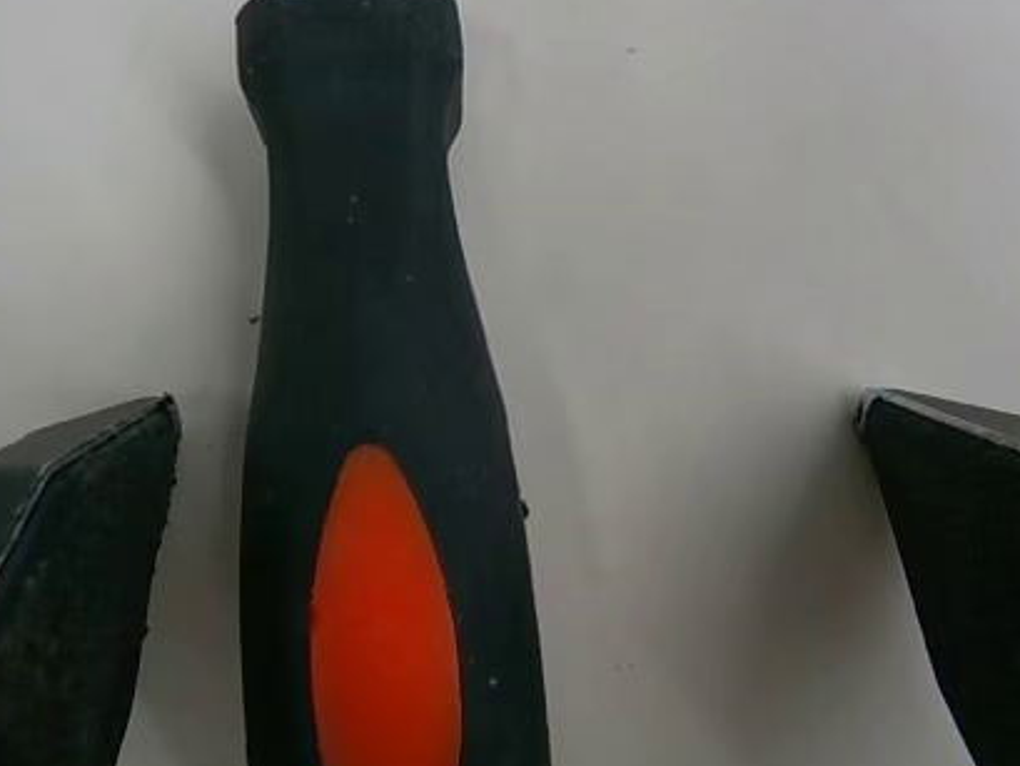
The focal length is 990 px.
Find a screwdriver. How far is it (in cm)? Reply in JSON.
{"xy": [395, 702], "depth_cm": 7.3}
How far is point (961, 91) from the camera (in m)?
0.106
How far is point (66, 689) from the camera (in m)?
0.070
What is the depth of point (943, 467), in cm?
8.4
